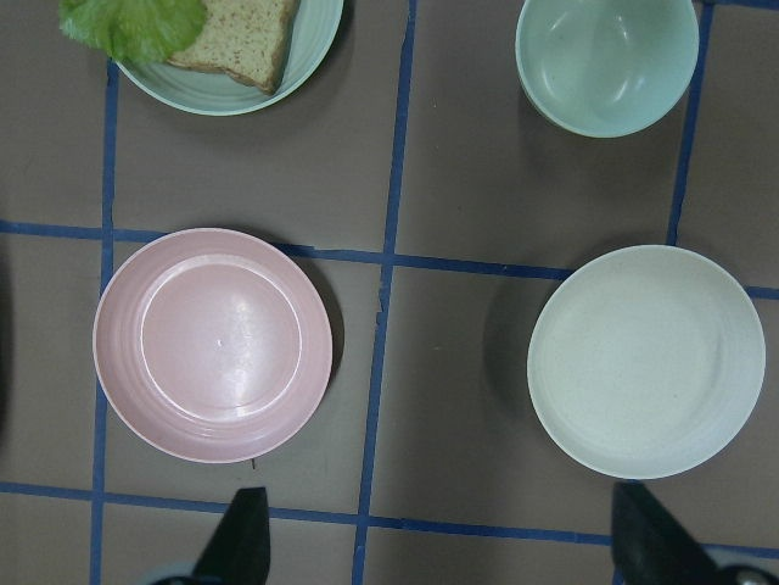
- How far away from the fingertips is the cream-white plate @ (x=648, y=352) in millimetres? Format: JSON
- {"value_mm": 395}
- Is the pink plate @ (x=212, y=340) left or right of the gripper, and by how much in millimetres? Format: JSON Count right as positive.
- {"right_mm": -175}
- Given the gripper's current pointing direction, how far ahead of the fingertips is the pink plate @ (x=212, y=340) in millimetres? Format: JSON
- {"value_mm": 338}
